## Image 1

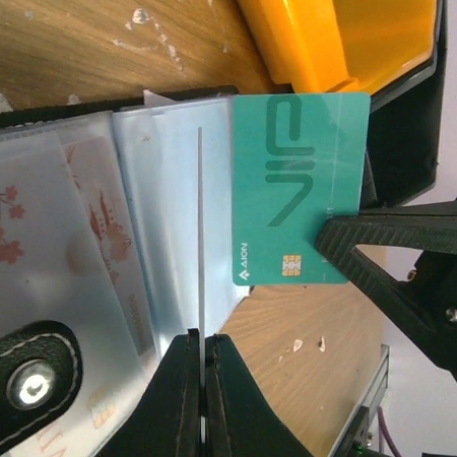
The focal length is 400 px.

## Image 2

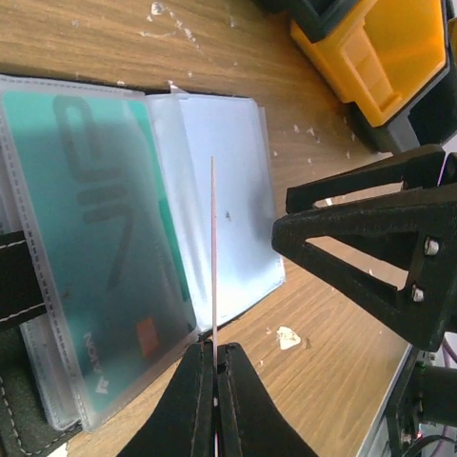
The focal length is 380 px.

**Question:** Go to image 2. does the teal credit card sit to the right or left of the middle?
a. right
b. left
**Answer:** b

